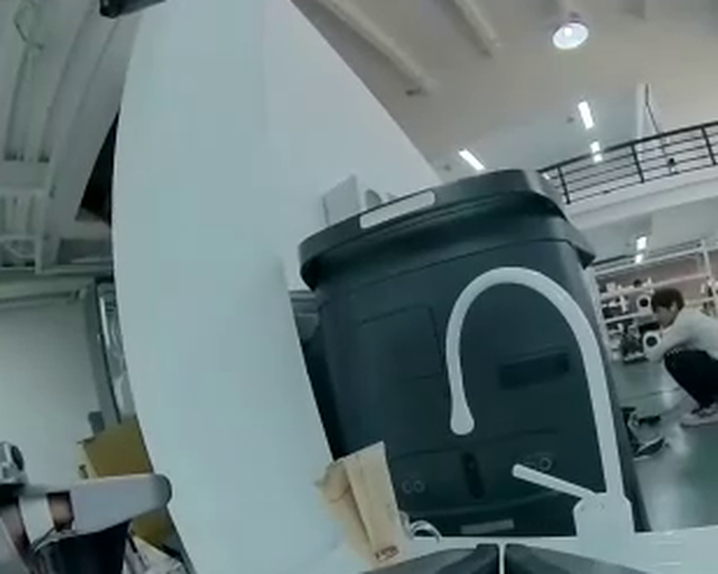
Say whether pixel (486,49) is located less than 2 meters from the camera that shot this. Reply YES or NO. NO
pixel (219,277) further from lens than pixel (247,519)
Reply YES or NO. YES
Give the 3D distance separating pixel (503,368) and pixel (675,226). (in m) 5.435 meters
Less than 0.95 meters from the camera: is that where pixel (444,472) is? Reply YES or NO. YES
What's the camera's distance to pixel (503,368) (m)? 0.518 meters
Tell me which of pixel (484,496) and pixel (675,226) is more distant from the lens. pixel (675,226)
